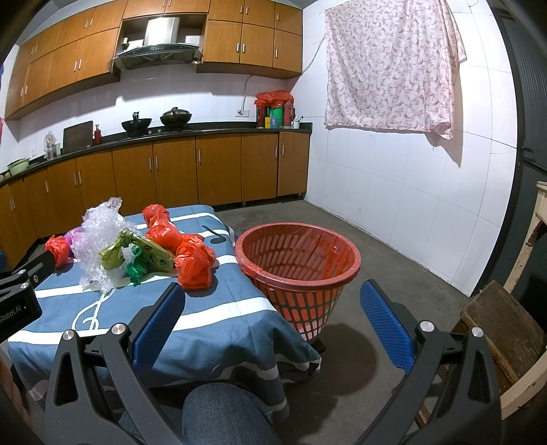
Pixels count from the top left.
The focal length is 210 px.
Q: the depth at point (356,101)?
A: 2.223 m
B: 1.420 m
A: B
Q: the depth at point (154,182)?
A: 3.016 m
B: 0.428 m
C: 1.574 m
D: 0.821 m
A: C
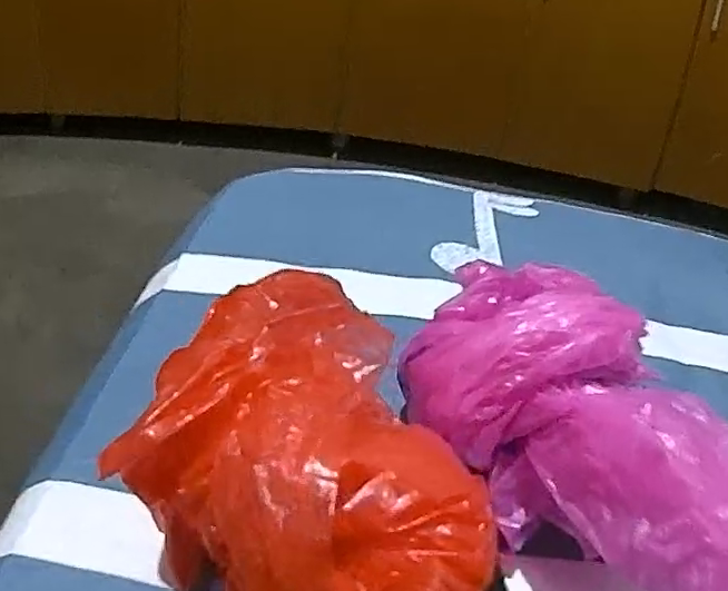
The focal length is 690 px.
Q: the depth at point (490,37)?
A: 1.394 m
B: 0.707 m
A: A
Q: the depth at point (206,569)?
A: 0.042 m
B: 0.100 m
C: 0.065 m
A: B
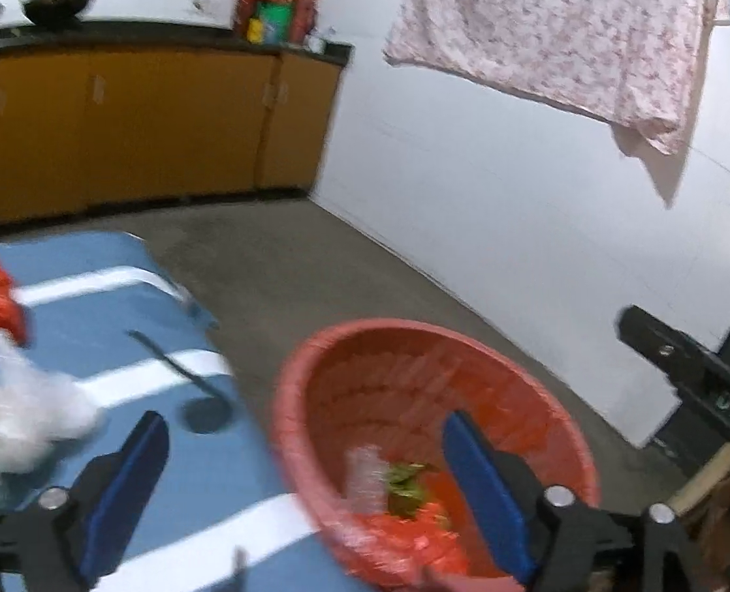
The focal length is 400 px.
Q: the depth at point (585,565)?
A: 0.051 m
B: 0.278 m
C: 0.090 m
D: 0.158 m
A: A
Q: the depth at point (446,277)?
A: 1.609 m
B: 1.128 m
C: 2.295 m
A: A
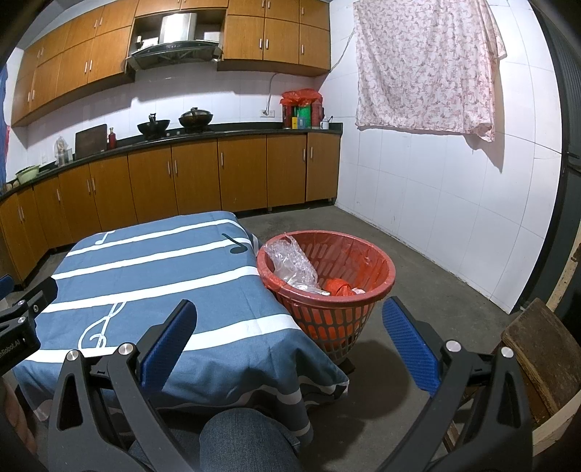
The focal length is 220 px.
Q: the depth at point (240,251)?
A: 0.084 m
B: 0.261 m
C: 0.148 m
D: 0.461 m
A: D
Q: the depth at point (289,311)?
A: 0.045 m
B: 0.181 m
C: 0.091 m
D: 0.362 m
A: D
